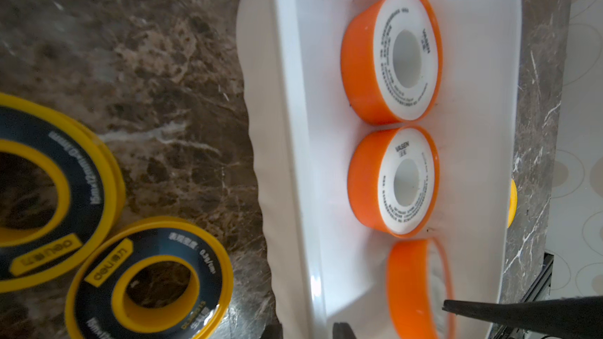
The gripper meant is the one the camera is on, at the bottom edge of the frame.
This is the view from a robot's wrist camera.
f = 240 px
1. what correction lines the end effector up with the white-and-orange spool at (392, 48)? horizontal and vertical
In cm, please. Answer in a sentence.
Move 5.0 cm right and 10.0 cm up to align with the white-and-orange spool at (392, 48).
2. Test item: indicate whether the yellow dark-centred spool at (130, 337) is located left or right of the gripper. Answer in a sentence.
I'm going with left.
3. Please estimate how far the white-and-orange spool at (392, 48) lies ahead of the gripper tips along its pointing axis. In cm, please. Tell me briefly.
9.8 cm in the pointing direction.
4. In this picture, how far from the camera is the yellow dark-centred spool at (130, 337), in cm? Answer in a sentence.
The depth is 8.9 cm.
